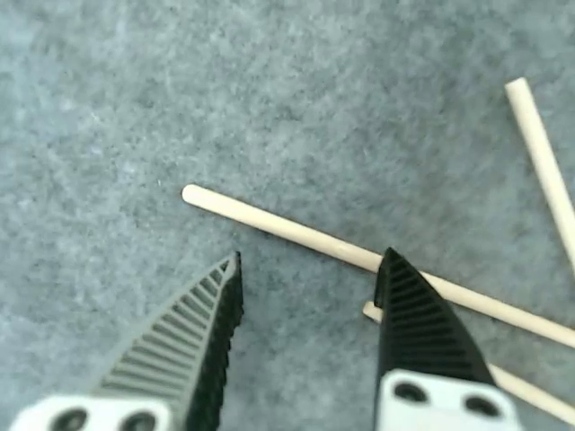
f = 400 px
From the lens, the surface at (426,140) is about 128 millimetres away.
The surface at (219,79) sits 119 millimetres from the camera.
The surface at (16,114) has a depth from the camera of 114 millimetres.
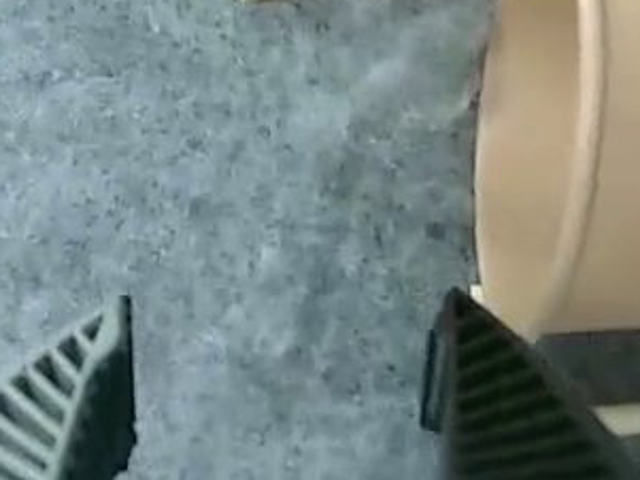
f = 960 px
From the lens, the surface at (152,451) is about 202 millimetres away.
The surface at (419,360) sits 201 millimetres from the camera.
The surface at (509,417) has a depth from the camera of 105 millimetres.
